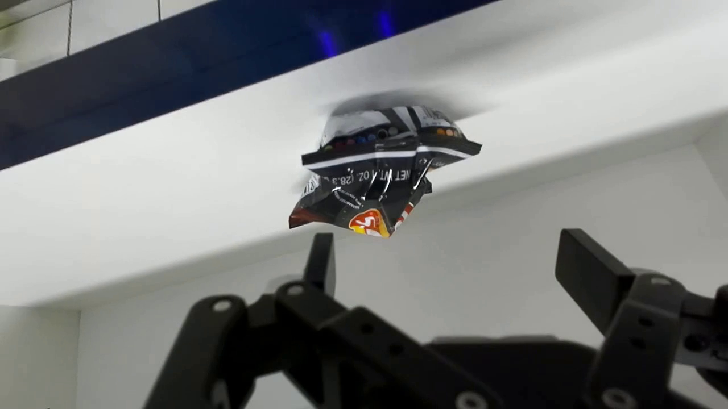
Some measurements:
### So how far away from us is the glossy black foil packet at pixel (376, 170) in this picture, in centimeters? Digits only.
25.1

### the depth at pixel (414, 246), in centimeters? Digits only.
50.3

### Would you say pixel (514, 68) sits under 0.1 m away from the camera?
no

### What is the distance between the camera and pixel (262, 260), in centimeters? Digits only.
54.5

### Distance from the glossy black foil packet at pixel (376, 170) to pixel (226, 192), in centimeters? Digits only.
15.8

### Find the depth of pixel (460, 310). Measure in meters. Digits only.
0.473

